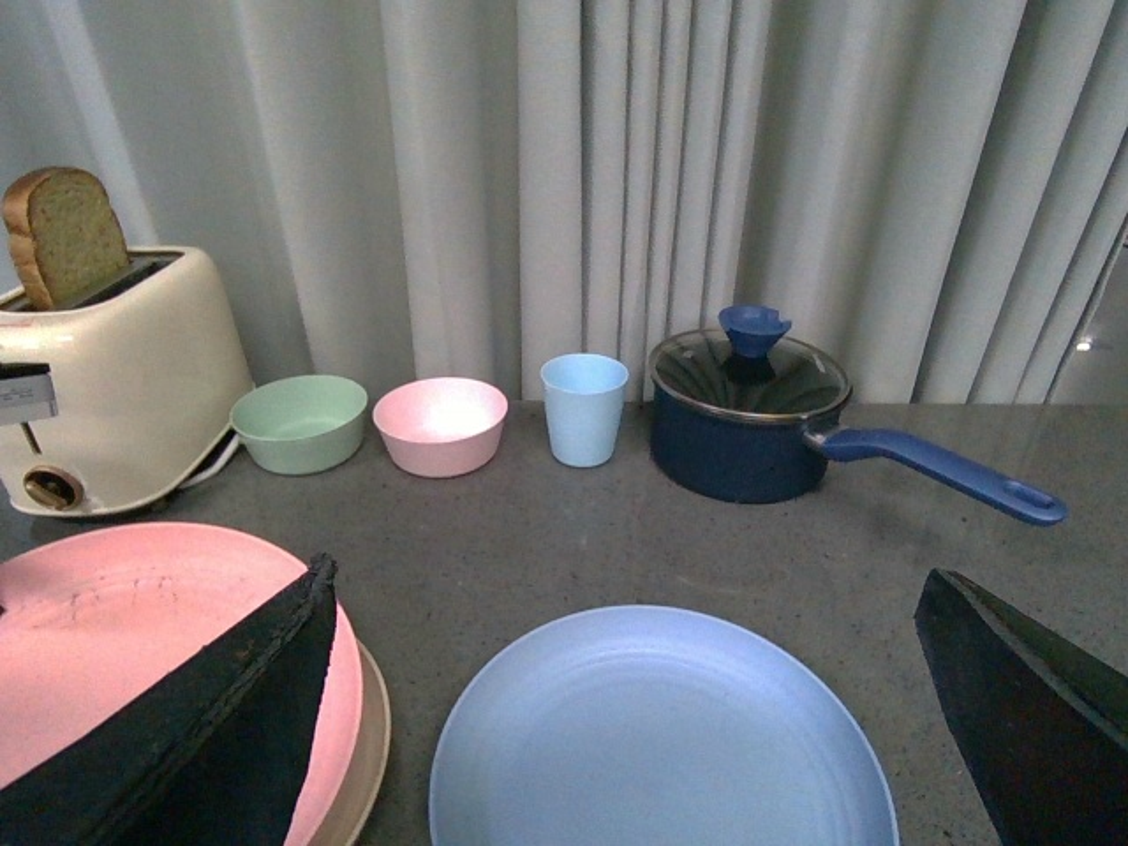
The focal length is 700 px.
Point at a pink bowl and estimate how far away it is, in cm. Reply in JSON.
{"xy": [443, 425], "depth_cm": 65.6}
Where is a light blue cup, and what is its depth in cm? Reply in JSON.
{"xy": [582, 406], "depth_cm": 57.7}
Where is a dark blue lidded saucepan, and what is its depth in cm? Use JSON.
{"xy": [749, 415], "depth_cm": 52.8}
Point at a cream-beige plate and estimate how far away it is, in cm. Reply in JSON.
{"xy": [367, 742], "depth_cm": 35.1}
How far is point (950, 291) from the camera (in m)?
0.675
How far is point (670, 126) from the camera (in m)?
0.575
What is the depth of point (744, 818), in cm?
34.3
